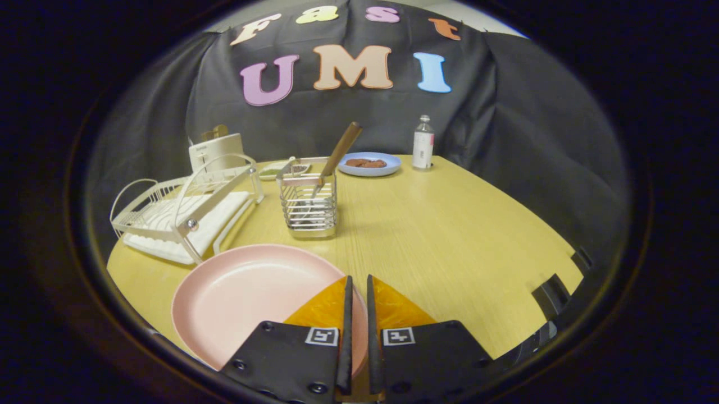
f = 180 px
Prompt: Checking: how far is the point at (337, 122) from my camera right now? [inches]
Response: 29in.

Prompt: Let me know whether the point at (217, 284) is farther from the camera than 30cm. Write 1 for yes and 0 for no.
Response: 0

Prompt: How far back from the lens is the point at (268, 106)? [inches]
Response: 26in.

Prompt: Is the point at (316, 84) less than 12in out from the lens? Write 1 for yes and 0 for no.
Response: 0

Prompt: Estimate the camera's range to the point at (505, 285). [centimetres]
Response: 16cm.

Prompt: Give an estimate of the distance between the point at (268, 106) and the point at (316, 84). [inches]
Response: 10in.

